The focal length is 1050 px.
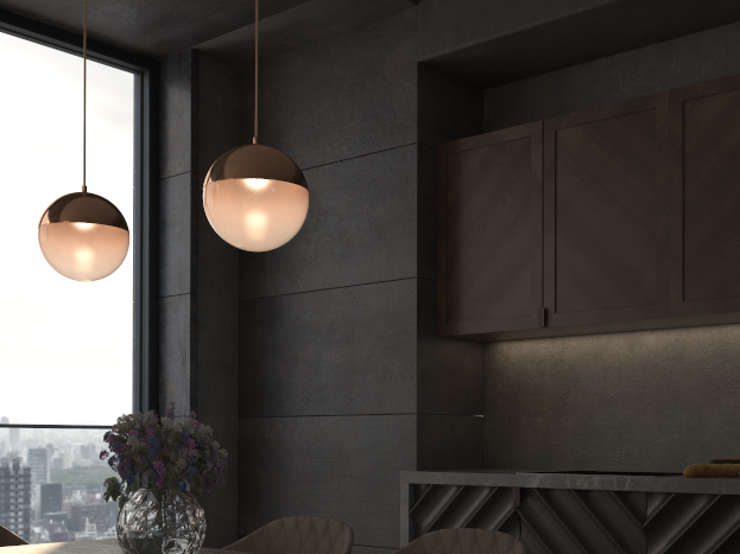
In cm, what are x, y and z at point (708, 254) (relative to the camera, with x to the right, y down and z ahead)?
(125, -8, 390)

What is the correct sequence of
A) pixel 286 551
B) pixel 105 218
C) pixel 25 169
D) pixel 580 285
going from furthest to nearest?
pixel 25 169, pixel 580 285, pixel 286 551, pixel 105 218

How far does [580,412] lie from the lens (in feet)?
15.0

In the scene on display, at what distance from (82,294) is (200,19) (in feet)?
4.55

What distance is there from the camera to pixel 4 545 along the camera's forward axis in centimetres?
338

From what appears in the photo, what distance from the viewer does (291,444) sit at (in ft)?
16.6

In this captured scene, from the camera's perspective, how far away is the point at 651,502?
12.1 feet

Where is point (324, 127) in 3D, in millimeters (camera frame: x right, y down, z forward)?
(-212, -700, 5159)

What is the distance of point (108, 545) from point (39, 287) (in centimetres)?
214

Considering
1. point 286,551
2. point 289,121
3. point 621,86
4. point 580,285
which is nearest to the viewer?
point 286,551

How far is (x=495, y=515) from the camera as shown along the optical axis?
4.12 metres

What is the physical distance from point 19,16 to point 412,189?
6.37 feet

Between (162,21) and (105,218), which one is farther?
(162,21)

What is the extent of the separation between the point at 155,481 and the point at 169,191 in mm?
3079

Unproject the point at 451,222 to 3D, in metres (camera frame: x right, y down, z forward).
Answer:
(0.37, -0.24, 4.75)

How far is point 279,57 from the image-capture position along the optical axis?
5436 mm

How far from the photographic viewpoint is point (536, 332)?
453 cm

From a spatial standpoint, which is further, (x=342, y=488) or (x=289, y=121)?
(x=289, y=121)

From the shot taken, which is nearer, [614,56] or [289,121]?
[614,56]

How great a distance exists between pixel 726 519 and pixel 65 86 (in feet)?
11.7

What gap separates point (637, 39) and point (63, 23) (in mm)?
2590

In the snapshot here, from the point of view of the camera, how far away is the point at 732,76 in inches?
155

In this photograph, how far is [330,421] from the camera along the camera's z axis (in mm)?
4911
